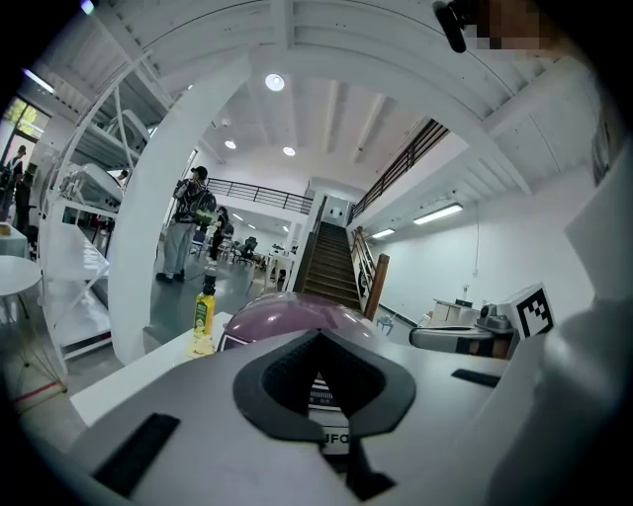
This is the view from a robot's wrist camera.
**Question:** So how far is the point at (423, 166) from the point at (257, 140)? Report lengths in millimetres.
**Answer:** Roughly 7568 mm in a straight line.

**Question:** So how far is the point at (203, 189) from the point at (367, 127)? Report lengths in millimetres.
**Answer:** Roughly 6025 mm in a straight line.

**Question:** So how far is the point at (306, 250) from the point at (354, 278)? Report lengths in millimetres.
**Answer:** Roughly 1752 mm in a straight line.

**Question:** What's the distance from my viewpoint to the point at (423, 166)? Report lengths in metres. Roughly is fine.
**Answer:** Around 1.81 m.

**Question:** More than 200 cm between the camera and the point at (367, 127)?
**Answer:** Yes.

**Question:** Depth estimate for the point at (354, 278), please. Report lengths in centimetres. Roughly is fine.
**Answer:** Estimated at 370 cm.

